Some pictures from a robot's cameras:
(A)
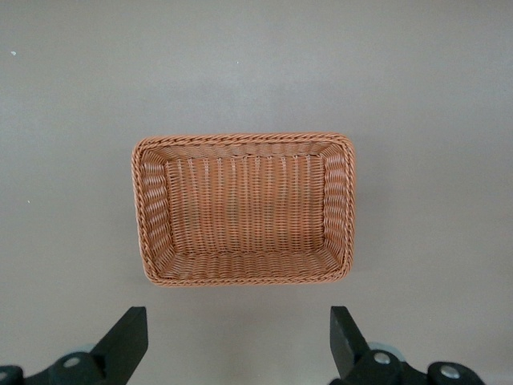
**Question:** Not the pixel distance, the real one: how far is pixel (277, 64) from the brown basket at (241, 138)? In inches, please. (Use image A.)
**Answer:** 5.7

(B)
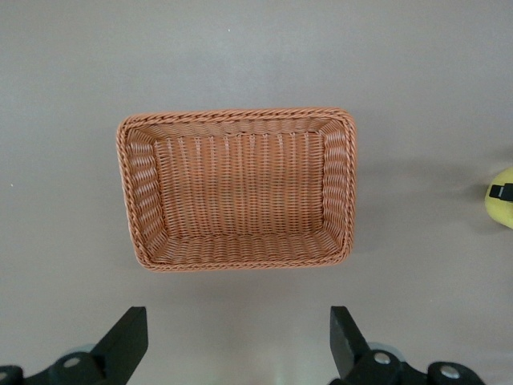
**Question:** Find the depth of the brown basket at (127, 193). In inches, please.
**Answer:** 17.8

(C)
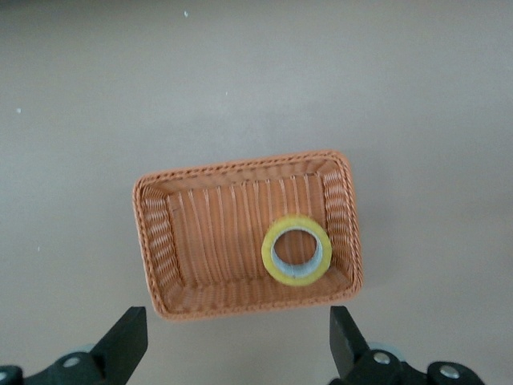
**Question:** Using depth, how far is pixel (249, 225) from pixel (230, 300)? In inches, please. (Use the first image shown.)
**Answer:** 5.7

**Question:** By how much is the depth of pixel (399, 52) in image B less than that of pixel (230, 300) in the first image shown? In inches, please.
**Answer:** 4.0

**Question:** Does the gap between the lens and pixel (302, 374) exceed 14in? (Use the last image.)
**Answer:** Yes.

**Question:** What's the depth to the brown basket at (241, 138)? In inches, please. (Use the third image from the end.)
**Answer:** 18.4

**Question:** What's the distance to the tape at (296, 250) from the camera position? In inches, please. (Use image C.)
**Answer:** 21.6

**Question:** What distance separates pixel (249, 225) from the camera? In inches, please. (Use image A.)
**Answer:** 21.6

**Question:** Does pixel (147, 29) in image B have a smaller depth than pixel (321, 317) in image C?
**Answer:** Yes.

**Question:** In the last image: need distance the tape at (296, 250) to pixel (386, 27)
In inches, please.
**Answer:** 16.0

